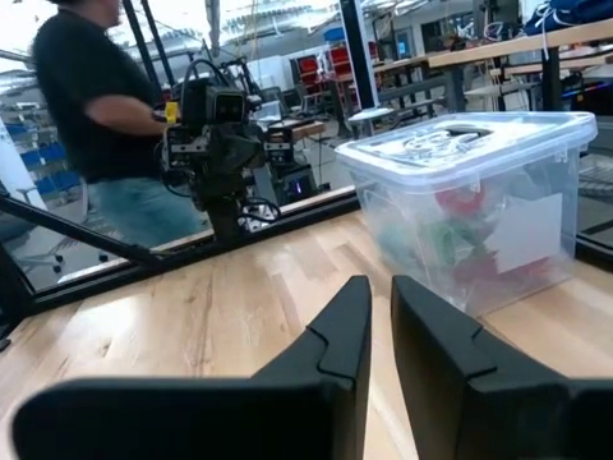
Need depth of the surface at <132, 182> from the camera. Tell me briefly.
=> Depth: 115.7 cm.
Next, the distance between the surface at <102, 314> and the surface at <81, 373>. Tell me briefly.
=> About 14.9 cm, straight-line.
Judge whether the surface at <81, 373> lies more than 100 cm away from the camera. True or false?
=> False
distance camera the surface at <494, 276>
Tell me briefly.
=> 37.3 cm.
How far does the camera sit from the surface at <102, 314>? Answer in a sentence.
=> It's 62.8 cm away.
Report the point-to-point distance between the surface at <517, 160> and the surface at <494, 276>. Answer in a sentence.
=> They're about 11.1 cm apart.
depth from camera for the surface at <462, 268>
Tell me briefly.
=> Somewhere near 36.4 cm.
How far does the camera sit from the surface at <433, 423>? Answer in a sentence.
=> The camera is 7.6 cm from the surface at <433, 423>.
